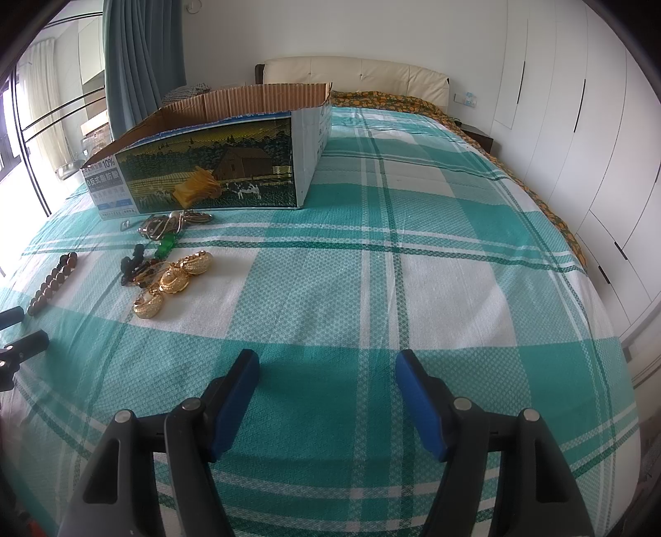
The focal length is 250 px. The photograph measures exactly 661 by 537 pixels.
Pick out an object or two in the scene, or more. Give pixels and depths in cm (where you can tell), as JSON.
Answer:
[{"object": "headboard", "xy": [355, 74], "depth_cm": 159.2}, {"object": "curtain", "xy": [141, 58]}, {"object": "gold jewelry", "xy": [174, 283], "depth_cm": 14.8}]

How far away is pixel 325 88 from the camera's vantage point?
265 millimetres

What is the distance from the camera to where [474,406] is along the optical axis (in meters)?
0.07

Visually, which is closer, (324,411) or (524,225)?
(324,411)

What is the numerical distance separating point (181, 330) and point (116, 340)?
5.5 cm

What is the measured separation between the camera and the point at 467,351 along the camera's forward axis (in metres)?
0.12

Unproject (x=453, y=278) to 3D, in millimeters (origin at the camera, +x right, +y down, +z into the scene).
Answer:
(88, -5, 160)

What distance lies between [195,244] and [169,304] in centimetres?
6.1

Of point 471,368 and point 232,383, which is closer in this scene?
point 232,383

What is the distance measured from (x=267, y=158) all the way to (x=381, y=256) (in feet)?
0.38

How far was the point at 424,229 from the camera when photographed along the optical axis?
196 mm

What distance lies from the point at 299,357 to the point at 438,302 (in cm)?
9.0

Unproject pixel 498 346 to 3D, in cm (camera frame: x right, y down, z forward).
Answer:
(10.4, 3.7, 12.4)

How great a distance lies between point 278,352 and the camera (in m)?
0.13

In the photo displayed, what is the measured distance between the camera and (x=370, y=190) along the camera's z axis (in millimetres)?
236

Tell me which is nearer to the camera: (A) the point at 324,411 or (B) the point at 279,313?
(A) the point at 324,411

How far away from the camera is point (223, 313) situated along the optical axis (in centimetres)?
14.1

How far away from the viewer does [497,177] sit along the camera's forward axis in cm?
28.0
